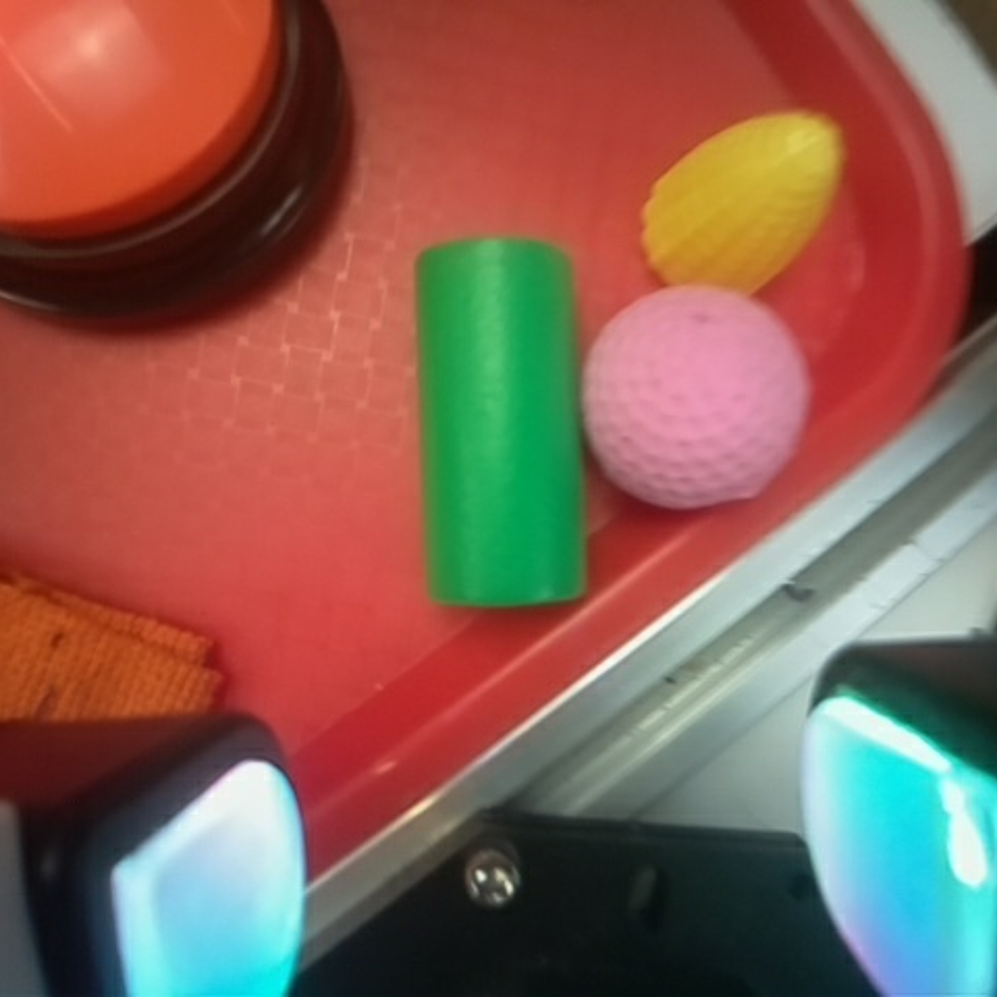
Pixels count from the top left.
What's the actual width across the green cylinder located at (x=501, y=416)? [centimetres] The width of the green cylinder located at (x=501, y=416) is 2.7 centimetres.
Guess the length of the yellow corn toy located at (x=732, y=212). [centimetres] Judging from the image, the yellow corn toy located at (x=732, y=212) is about 4.4 centimetres long.
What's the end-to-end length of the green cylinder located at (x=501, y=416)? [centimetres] The longest visible dimension of the green cylinder located at (x=501, y=416) is 6.1 centimetres.
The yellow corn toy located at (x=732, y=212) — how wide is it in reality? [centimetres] Measured across, the yellow corn toy located at (x=732, y=212) comes to 2.8 centimetres.
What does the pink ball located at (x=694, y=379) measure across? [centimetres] The pink ball located at (x=694, y=379) has a width of 3.9 centimetres.
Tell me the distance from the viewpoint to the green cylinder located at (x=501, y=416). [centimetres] The distance between the lens and the green cylinder located at (x=501, y=416) is 11.4 centimetres.
